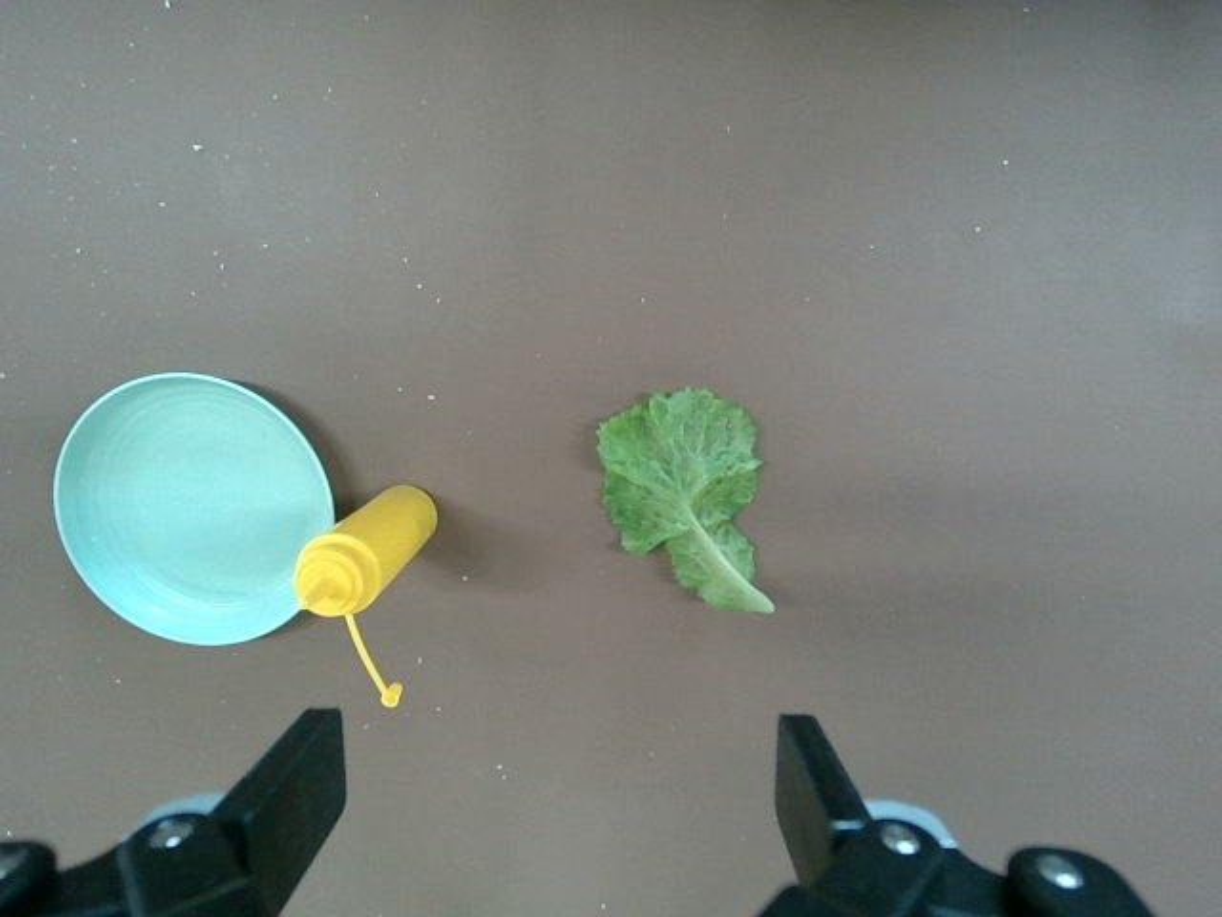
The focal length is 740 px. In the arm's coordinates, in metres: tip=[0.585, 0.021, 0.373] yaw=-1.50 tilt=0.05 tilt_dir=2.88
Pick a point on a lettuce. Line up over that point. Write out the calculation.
Lettuce: at (680, 463)
Going straight down, the gripper lands at: (603, 464)
Offset right in the image ≈ 0.054 m
Offset up in the image ≈ 0.000 m
Image right, in the arm's axes = (cos(yaw), sin(yaw)) = (cos(-1.50), sin(-1.50)) = (0.071, -0.997)
Image up, in the arm's axes = (-sin(yaw), cos(yaw)) = (0.997, 0.071)
Move = offset right × image right + offset up × image up = 0.054 × (0.071, -0.997) + 0.000 × (0.997, 0.071) = (0.004, -0.054) m
Goal = tip + move = (0.585, 0.021) + (0.004, -0.054) = (0.589, -0.033) m
Distance to move = √(0.004² + (-0.054)²) = 0.054 m
Lined up before the move (within 0.02 m)? 0.054 ≥ 0.02, so no
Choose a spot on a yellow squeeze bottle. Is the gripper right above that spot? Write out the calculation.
Yellow squeeze bottle: at (346, 568)
Going straight down, the gripper lands at: (603, 464)
Offset right in the image ≈ -0.134 m
Offset up in the image ≈ -0.032 m
Image right, in the arm's axes = (cos(yaw), sin(yaw)) = (cos(-1.50), sin(-1.50)) = (0.071, -0.997)
Image up, in the arm's axes = (-sin(yaw), cos(yaw)) = (0.997, 0.071)
Move = offset right × image right + offset up × image up = -0.134 × (0.071, -0.997) + (-0.032) × (0.997, 0.071) = (-0.041, 0.131) m
Goal = tip + move = (0.585, 0.021) + (-0.041, 0.131) = (0.544, 0.152) m
Distance to move = √((-0.041)² + 0.131²) = 0.137 m
Lined up (within 0.02 m)? 0.137 ≥ 0.02, so no
